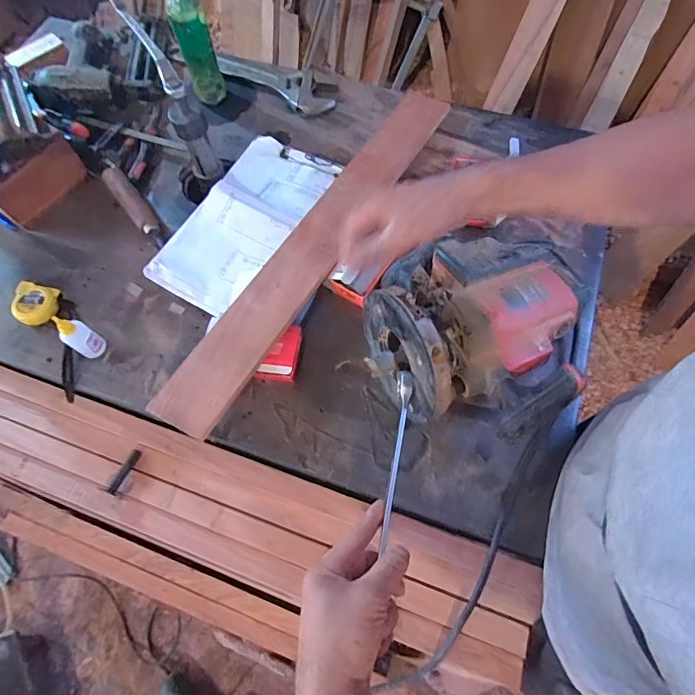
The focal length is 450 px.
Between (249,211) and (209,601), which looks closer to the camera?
(249,211)

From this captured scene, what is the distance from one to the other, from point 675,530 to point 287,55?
1794 mm

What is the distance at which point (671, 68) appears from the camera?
1285 mm

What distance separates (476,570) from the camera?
530 millimetres

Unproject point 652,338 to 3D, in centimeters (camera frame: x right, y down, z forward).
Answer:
(94.3, -2.7, 140.4)

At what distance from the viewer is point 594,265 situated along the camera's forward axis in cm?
67.0

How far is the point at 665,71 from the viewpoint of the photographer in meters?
1.294

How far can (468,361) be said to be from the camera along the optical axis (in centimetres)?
49.6

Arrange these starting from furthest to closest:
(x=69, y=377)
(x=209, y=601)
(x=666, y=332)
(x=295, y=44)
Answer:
(x=295, y=44) > (x=666, y=332) > (x=209, y=601) > (x=69, y=377)

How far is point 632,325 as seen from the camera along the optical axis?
1.473 m

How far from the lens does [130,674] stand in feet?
3.695

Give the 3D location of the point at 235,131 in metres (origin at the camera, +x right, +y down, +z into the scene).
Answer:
(-0.192, -0.372, 0.780)

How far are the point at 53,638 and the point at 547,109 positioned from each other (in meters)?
2.098

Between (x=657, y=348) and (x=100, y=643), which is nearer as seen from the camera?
(x=100, y=643)

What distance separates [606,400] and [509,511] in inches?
39.47

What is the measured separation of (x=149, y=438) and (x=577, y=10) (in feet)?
5.036

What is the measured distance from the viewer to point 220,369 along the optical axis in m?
0.567

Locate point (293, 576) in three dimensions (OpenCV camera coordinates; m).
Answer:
(-0.064, 0.270, 0.535)

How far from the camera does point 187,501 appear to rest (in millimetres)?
573

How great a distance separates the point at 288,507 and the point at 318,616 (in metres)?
0.221

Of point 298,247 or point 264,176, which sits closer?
point 298,247

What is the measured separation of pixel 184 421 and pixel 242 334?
0.129m

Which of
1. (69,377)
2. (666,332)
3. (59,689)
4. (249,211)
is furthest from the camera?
(666,332)
